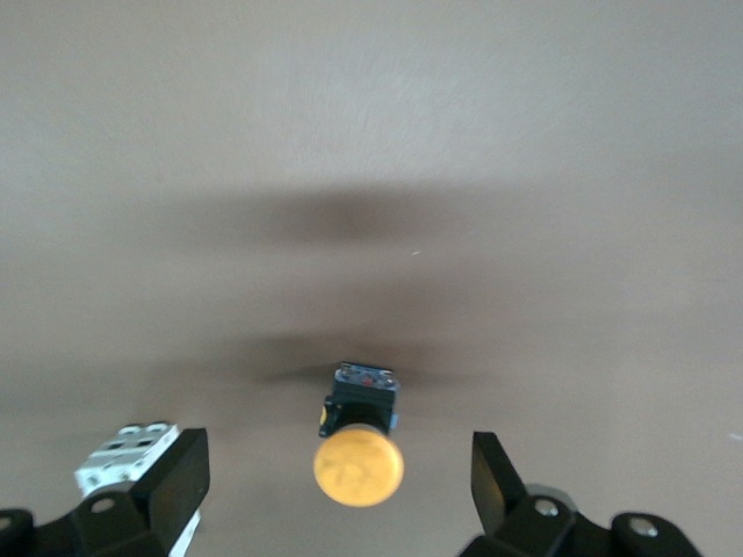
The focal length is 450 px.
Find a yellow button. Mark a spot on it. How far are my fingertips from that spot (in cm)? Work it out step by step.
Where the fingertips would meet: pixel (344, 443), depth: about 16.4 cm
Yellow button: pixel (360, 467), depth: about 19.6 cm
Forward = object depth - fingertip depth = 19.6 - 16.4 = 3.2 cm
Right of the fingertips: about 0.5 cm
Down from the fingertips: about 2.2 cm
Total distance = sqrt(forward^2 + right^2 + down^2) = sqrt(3.2^2 + 0.5^2 + 2.2^2) = 3.9 cm
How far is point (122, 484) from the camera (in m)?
0.224
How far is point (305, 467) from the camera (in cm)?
28.8
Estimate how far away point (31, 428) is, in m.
0.281
